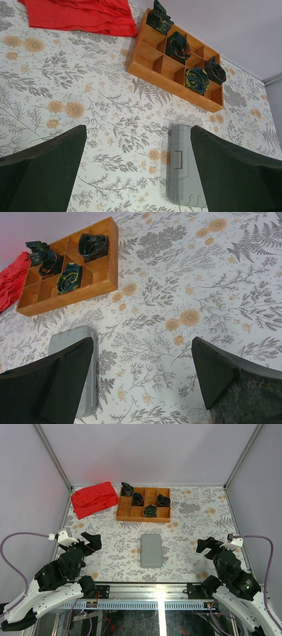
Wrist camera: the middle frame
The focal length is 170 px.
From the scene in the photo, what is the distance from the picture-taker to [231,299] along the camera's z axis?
353mm

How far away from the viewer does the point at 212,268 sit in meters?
0.396

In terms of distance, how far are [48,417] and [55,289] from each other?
1.886 ft

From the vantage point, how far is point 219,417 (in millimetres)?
96

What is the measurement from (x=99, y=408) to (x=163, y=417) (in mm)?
140

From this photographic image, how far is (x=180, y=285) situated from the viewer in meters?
0.410

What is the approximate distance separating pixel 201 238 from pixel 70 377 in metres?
0.459

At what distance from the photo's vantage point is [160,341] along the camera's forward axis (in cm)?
37.4

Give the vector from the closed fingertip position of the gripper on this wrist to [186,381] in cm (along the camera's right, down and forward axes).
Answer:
(8.4, 9.8, 17.5)

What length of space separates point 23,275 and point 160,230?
21.58 inches

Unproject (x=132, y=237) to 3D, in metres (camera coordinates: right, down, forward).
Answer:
(-0.031, -0.261, 0.544)

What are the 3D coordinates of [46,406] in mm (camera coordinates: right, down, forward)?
(-45, 40, 79)

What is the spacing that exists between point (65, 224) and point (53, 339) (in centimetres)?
46.6

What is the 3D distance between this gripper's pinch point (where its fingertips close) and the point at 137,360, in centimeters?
23.9

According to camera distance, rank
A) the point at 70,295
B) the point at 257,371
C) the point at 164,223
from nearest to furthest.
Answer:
1. the point at 257,371
2. the point at 70,295
3. the point at 164,223

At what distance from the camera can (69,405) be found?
103 mm

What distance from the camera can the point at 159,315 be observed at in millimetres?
400

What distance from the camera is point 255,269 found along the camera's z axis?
14.10 inches

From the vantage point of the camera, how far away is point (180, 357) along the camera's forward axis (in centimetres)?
34.6

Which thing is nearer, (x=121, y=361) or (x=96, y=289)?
(x=121, y=361)

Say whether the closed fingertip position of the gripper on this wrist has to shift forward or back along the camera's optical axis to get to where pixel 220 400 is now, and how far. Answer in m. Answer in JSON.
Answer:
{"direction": "back", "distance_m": 0.054}

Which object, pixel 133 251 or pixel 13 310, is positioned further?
pixel 13 310

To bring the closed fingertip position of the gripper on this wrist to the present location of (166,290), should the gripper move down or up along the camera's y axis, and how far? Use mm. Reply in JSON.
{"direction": "up", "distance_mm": 90}

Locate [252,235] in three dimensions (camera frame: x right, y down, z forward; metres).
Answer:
(0.253, -0.194, 0.392)

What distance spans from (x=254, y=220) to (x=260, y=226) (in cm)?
2.3

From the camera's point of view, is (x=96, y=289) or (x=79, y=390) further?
(x=96, y=289)

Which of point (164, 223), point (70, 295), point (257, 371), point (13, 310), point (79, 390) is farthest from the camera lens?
point (13, 310)
